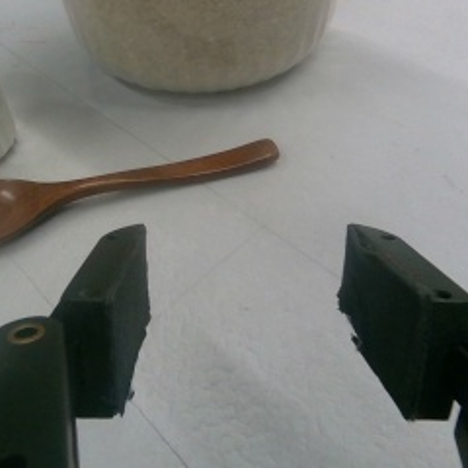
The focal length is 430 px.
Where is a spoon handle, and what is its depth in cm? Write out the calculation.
Location: (244, 158)
Endpoints: (45, 198), (277, 151)
Span in pixels = sqrt((277 - 45)**2 + (198 - 151)**2) = 237 px
Actual span ~ 11.7 cm
Distance = focal length * actual span / span in pixels = 430 * 11.7 / 237 = 21.2 cm
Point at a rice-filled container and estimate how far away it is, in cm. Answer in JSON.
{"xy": [190, 45], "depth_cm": 21.9}
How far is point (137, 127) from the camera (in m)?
0.247
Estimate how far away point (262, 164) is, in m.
0.220
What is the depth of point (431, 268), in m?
0.079
